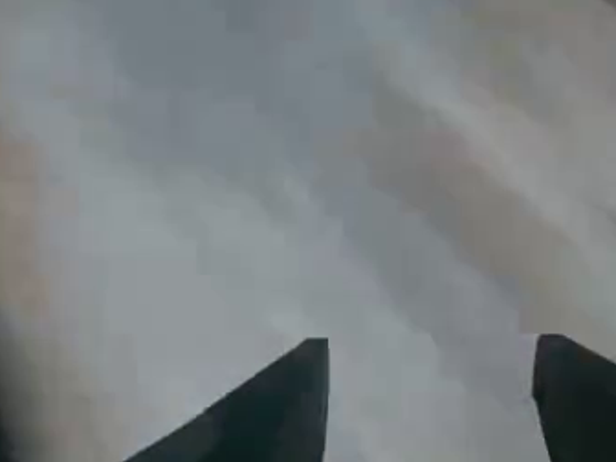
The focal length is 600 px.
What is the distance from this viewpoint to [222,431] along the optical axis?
0.069 m

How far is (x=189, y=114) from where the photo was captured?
392mm

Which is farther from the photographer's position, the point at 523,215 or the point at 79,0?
the point at 79,0

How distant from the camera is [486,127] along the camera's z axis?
308mm

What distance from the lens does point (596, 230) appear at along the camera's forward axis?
0.264 metres

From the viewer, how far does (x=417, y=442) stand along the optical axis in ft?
0.843

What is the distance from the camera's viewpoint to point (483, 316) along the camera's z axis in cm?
26.9

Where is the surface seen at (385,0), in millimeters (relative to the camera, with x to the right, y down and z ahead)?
(49, -142, 370)

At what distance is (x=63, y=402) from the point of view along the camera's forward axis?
337 millimetres

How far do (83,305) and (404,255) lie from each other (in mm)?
192

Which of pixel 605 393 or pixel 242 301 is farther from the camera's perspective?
pixel 242 301

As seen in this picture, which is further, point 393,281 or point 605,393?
point 393,281

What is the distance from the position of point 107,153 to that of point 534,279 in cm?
28.1

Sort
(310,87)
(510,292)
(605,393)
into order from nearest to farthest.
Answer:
(605,393), (510,292), (310,87)

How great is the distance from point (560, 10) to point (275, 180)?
185mm

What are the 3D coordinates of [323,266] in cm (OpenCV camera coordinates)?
(0.9, 1.9, 31.1)

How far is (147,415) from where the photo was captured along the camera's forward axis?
0.314 m

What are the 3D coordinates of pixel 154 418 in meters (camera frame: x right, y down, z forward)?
(-0.078, 0.097, 0.311)

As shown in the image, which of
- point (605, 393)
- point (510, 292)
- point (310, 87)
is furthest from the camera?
point (310, 87)

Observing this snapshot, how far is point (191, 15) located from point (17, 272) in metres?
0.207

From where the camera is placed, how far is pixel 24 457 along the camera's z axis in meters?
0.333

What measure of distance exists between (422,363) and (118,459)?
16.4 cm

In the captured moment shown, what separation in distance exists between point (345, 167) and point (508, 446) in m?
0.168
